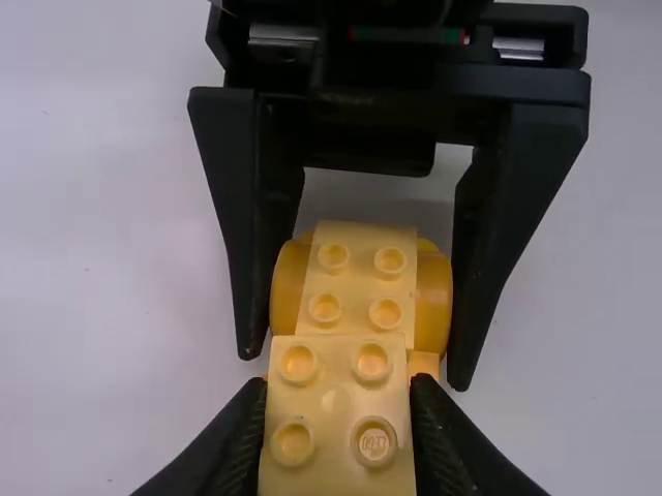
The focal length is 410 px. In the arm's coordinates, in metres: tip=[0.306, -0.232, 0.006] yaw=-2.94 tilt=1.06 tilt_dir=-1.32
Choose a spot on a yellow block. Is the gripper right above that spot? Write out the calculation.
Yellow block: pixel (336, 423)
Spot straight below the gripper: (341, 398)
Gap right in the image ~ 0.000 m
Gap up in the image ~ -0.007 m
Image right, in the arm's axes = (cos(yaw), sin(yaw)) = (cos(-2.94), sin(-2.94)) = (-0.980, -0.200)
Image up, in the arm's axes = (-sin(yaw), cos(yaw)) = (0.200, -0.980)
Move = gap right * image right + gap up * image up = 0.000 * (-0.980, -0.200) + (-0.007) * (0.200, -0.980) = (-0.001, 0.007) m
New position = tip + move = (0.306, -0.232) + (-0.001, 0.007) = (0.305, -0.225) m
Length of the move = sqrt((-0.001)**2 + 0.007**2) = 0.007 m
Lined up (within 0.02 m)? 0.007 < 0.02, so yes
